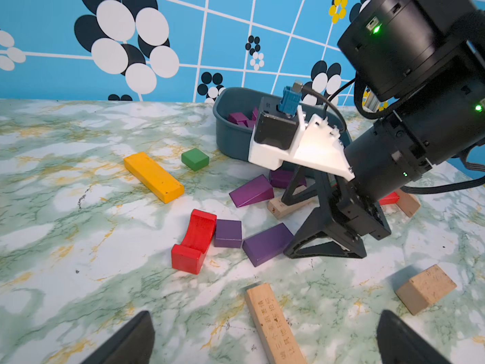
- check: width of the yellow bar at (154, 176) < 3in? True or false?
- true
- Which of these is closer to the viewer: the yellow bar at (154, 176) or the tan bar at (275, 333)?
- the tan bar
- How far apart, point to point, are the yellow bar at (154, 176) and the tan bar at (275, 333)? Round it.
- 0.23m
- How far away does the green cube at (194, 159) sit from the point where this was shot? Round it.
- 0.35m
